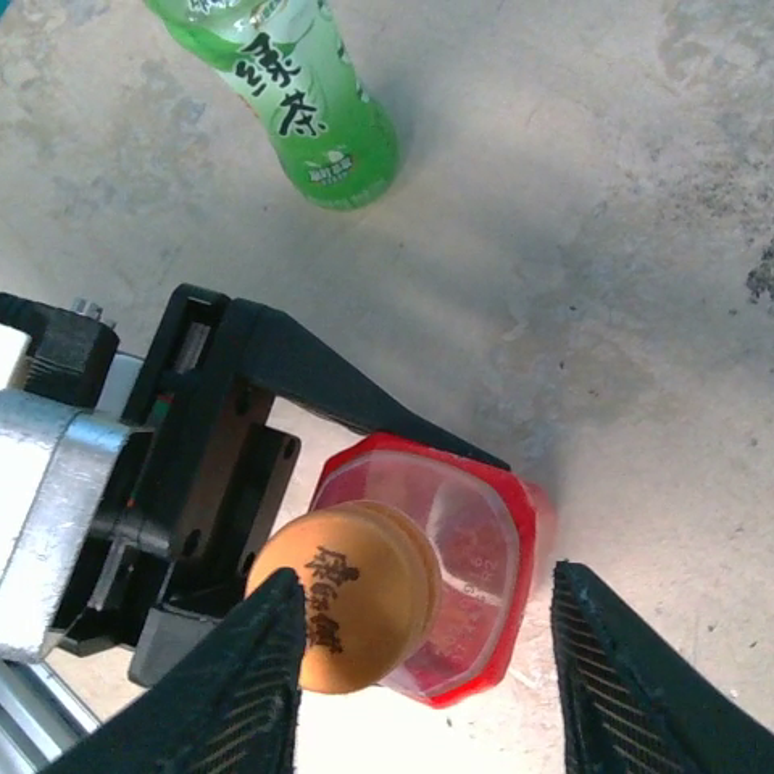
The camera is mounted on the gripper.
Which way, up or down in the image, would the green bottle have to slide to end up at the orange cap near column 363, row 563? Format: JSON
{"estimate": "down"}
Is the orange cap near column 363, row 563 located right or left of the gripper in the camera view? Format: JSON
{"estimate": "left"}
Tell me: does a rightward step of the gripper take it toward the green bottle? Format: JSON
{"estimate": false}
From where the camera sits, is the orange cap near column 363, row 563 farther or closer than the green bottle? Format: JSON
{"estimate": "closer"}
